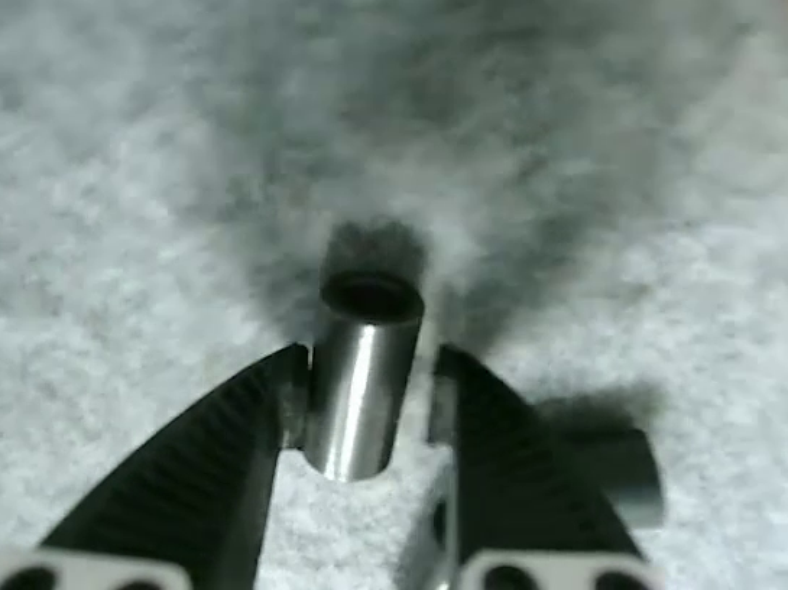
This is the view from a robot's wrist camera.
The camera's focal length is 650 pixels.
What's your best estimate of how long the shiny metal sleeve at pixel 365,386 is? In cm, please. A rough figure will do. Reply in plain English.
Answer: The object referred to as the shiny metal sleeve at pixel 365,386 is roughly 4 cm long.
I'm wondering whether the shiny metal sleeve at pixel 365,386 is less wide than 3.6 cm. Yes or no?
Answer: yes
